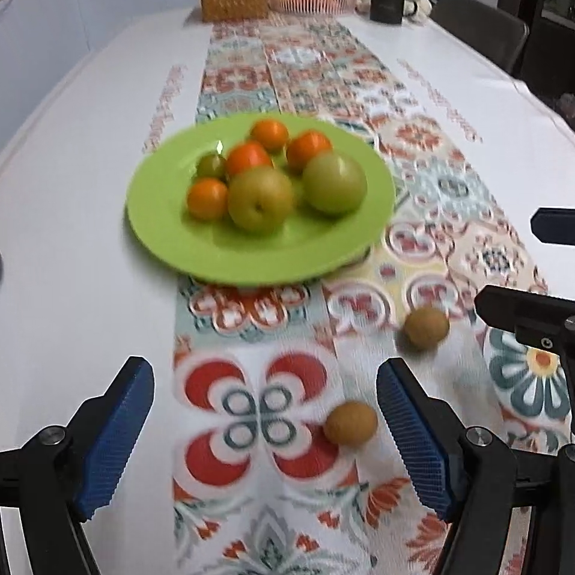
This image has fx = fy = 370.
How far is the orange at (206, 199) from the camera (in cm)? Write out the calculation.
Real span: about 3.2 cm
Opposite edges: (206, 178), (206, 220)
Apparent span = 220 - 178 = 42 px
Distance from the camera = focal length * real span / apparent span = 370 * 3.2 / 42 = 28.2 cm
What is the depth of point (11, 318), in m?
0.24
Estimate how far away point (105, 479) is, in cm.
7.2
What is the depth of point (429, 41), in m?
0.65
